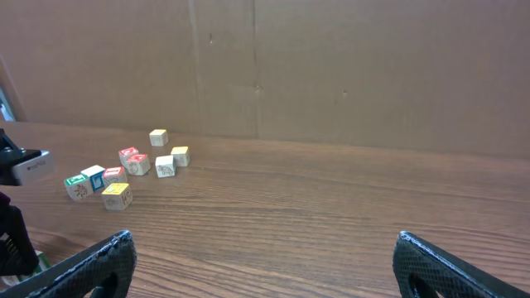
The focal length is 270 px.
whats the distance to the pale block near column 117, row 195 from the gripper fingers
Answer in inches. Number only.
14.9
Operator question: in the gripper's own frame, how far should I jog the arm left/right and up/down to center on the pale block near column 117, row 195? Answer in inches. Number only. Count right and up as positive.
-8.7, -6.3
